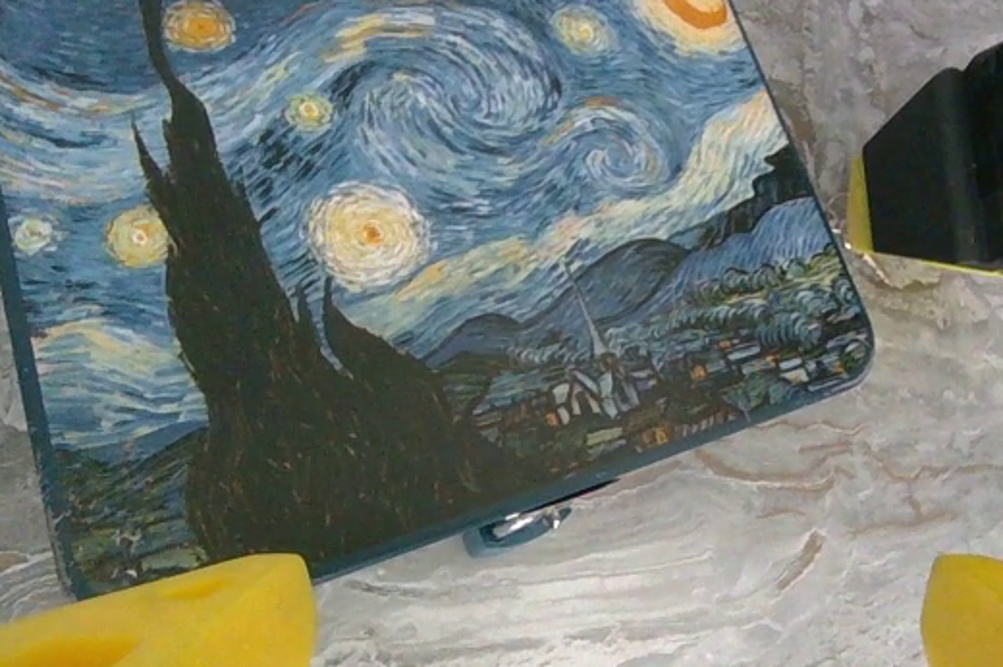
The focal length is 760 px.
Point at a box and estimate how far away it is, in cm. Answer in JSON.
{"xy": [406, 236], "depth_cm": 15.4}
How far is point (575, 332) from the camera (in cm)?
16.1
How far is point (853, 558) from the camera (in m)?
0.252
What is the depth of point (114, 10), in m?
0.147
